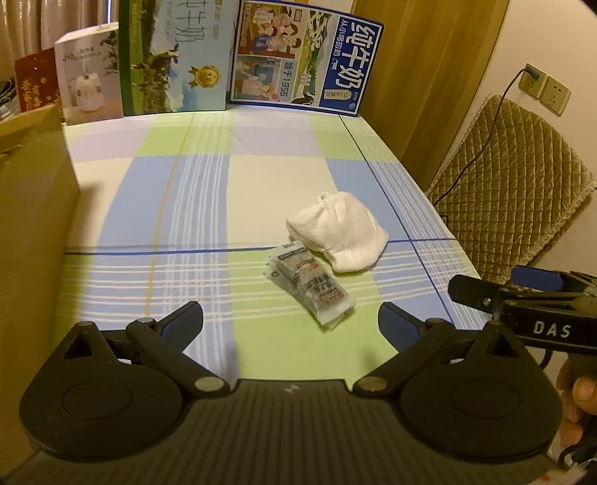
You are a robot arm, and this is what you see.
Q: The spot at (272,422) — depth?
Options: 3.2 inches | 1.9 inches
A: 1.9 inches
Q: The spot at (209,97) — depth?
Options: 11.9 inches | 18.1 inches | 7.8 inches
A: 18.1 inches
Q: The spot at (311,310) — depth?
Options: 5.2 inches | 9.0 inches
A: 9.0 inches
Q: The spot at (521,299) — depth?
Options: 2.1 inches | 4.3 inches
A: 4.3 inches
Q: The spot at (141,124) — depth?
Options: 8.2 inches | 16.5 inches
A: 16.5 inches
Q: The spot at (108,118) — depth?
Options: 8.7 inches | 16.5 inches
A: 16.5 inches
